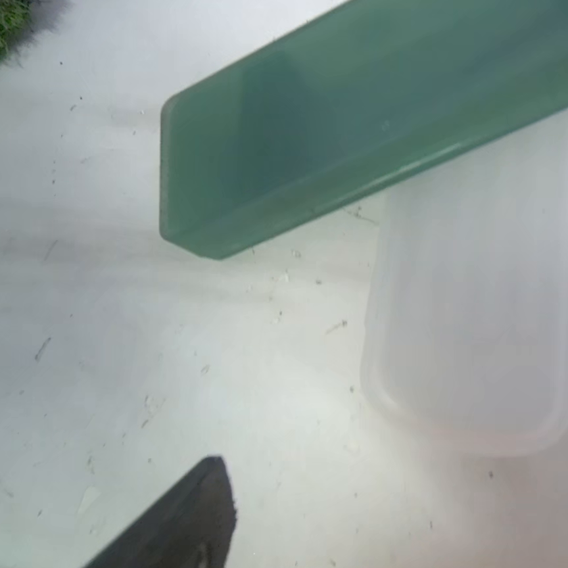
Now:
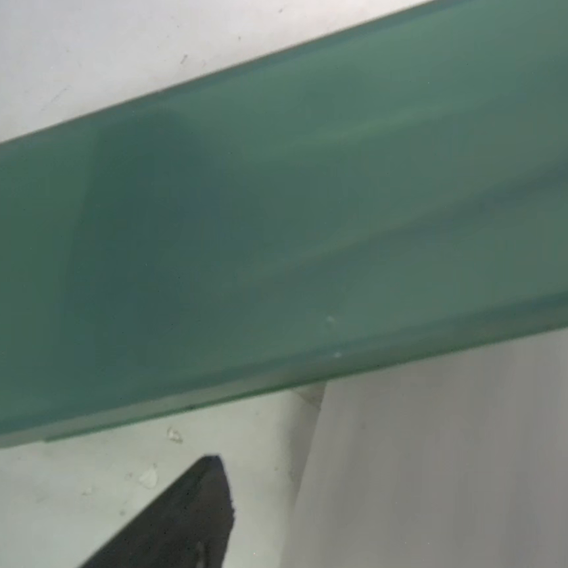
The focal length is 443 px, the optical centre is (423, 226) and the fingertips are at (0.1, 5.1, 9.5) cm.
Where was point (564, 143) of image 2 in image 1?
[506, 24]
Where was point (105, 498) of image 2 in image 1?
[258, 293]
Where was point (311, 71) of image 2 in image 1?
[359, 14]
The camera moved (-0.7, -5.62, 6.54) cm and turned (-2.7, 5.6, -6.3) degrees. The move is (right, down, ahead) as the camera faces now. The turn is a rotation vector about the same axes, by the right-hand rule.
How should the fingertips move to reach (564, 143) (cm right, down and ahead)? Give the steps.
Same point in image 1: (506, 24)
Lens distortion: small, but non-square pixels can throw off triangulation
Estimated depth ≈ 9.2 cm
Right of the camera = (x - centre x) · depth / focal length = (564 - 423) · 9.2 / 443 = 2.9 cm
Down from the camera = (y - centre y) · depth / focal length = (143 - 226) · 9.2 / 443 = -1.7 cm
Offset = (right, down, depth) - fingertips = (2.9, -1.7, 9.2) - (0.1, 5.1, 9.5) = (2.8, -6.8, -0.3) cm
Between the fingers? no
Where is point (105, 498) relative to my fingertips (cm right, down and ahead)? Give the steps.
Same point in image 1: (258, 293)
Lens distortion: small
Corrected for the turn = (258, 293) rotated by (2.7, -5.6, 6.3) degrees = (202, 253)
Disparity in y = 253 - 498 = -245 px
Pixels from centre = 253 - 226 = 27 px
Depth = (focal length · move down - pixels from centre · move ahead) / disparity = (443 · (-5.62) - 27 · 6.54) / (-245) = (-2489.66 - 176.58) / (-245) = -2666.24 / (-245) = 10.9 cm
Right of the camera ≈ -7.9 cm
Down from the camera ≈ 6.3 cm
Offset = (right, down, depth) - fingertips = (-7.9, 6.3, 10.9) - (0.1, 5.1, 9.5) = (-8.0, 1.2, 1.4) cm
Between the fingers? no
